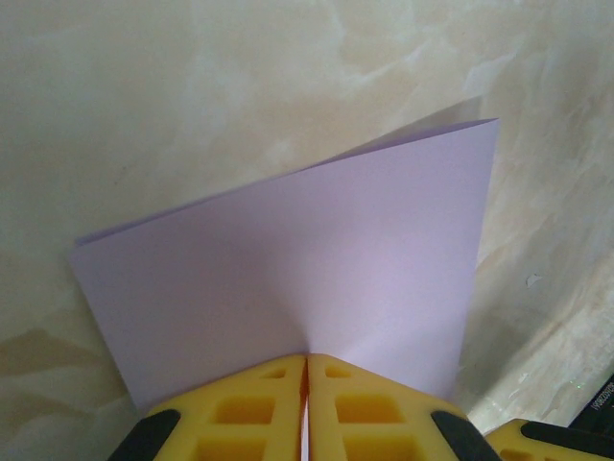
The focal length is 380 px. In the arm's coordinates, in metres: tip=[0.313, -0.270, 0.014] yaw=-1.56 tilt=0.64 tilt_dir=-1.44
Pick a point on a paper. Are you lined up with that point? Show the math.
Paper: pixel (342, 258)
Spot straight below the gripper: (302, 370)
Gap right in the image ≈ 0.009 m
Gap up in the image ≈ 0.030 m
Image right, in the arm's axes = (cos(yaw), sin(yaw)) = (cos(-1.56), sin(-1.56)) = (0.011, -1.000)
Image up, in the arm's axes = (-sin(yaw), cos(yaw)) = (1.000, 0.011)
Move = gap right × image right + gap up × image up = 0.009 × (0.011, -1.000) + 0.030 × (1.000, 0.011) = (0.030, -0.009) m
Goal = tip + move = (0.313, -0.270) + (0.030, -0.009) = (0.343, -0.279) m
Distance to move = √(0.030² + (-0.009)²) = 0.031 m
Lined up (within 0.02 m)? 0.031 ≥ 0.02, so no
